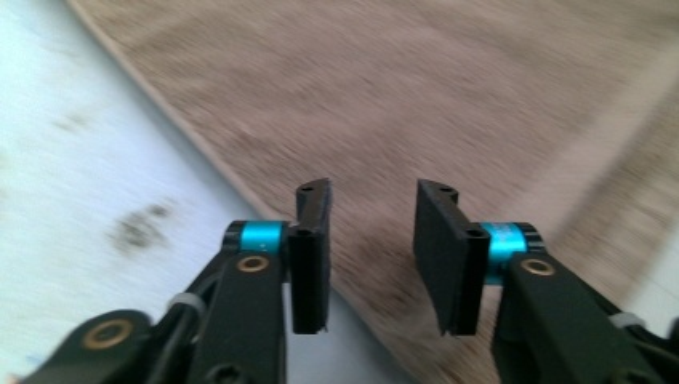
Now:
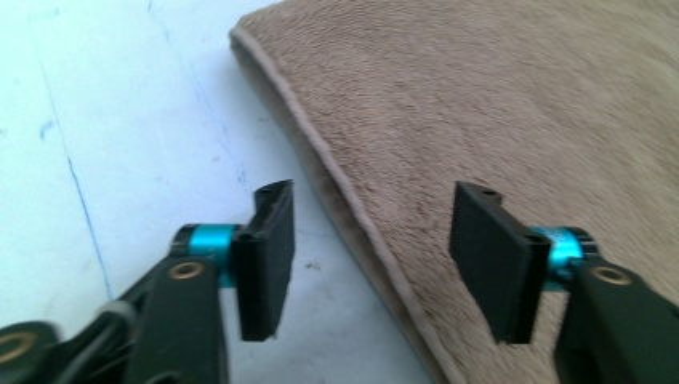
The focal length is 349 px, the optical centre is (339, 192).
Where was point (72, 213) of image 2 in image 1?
out of view
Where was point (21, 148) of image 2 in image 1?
out of view
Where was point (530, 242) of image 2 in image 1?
on the gripper
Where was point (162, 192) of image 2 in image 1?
out of view
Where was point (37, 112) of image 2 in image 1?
out of view
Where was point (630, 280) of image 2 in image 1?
on the gripper
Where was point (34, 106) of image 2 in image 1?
out of view
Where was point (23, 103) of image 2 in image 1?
out of view
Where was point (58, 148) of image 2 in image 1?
out of view
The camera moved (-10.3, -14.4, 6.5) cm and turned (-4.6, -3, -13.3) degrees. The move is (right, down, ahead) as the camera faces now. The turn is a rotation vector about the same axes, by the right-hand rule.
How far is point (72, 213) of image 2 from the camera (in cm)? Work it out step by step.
Match in image 1: out of view, so can't triangulate
Depth by eye ≈ 11.9 cm
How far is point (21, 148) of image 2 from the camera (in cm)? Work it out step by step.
Match in image 1: out of view, so can't triangulate
Depth by eye ≈ 12.8 cm
